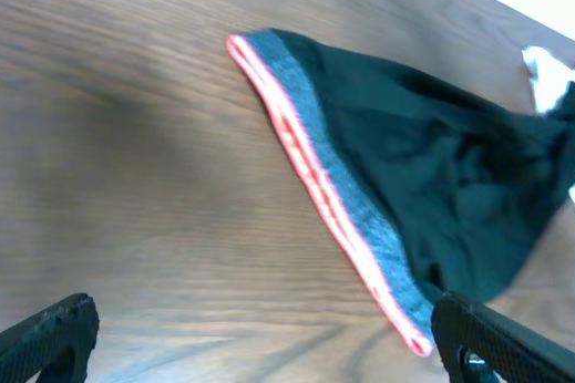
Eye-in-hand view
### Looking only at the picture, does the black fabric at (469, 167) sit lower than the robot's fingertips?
Nope

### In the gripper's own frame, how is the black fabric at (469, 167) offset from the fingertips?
Right 25.9 centimeters, down 11.0 centimeters, forward 35.1 centimeters

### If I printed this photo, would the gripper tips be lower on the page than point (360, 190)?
Yep

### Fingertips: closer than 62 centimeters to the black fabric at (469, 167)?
Yep

